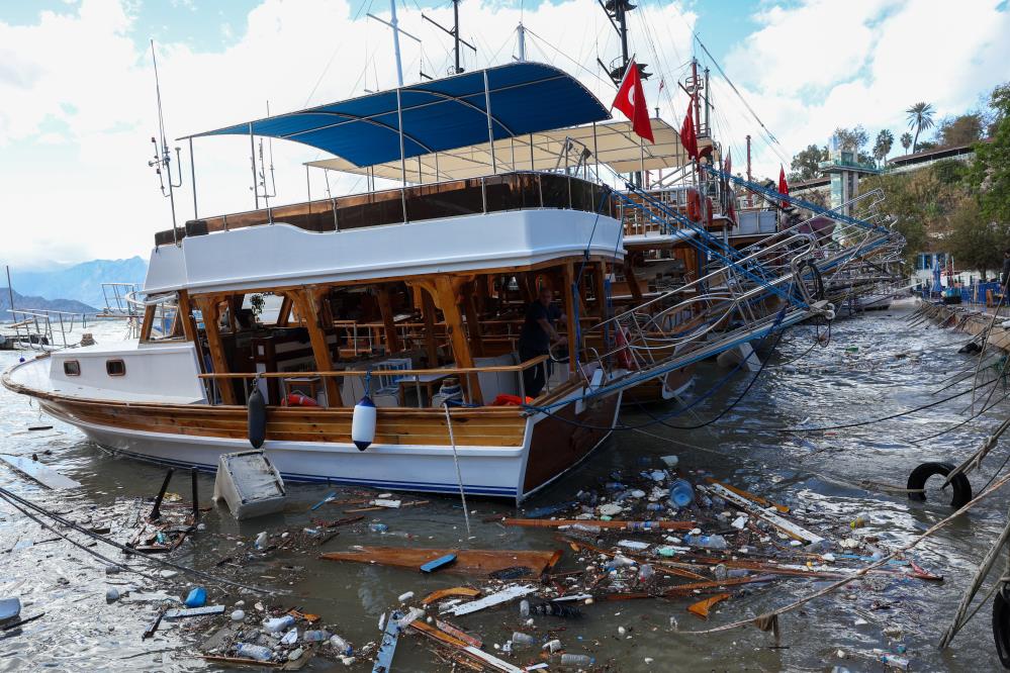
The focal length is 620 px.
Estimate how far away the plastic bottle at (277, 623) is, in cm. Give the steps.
Edges: (263, 627), (295, 621)
True size ≈ 29.9 cm
Size in the image = √((295 − 263)² + (627 − 621)²) = 33 px
Depth = focal length × true size ÷ size in the image = 620 × 29.9 ÷ 33 = 561.8 cm
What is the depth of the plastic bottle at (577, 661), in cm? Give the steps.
Edges: (560, 659), (594, 661)
True size ≈ 27.4 cm
Size in the image = √((594 − 560)² + (661 − 659)²) = 34 px
Depth = focal length × true size ÷ size in the image = 620 × 27.4 ÷ 34 = 499.6 cm
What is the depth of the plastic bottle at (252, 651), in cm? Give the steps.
Edges: (236, 647), (273, 656)
True size ≈ 32.3 cm
Size in the image = √((273 − 236)² + (656 − 647)²) = 38 px
Depth = focal length × true size ÷ size in the image = 620 × 32.3 ÷ 38 = 527.0 cm
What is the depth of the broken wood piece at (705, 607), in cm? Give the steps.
Edges: (687, 611), (729, 595)
True size ≈ 40.0 cm
Size in the image = √((729 − 687)² + (611 − 595)²) = 45 px
Depth = focal length × true size ÷ size in the image = 620 × 40.0 ÷ 45 = 551.1 cm
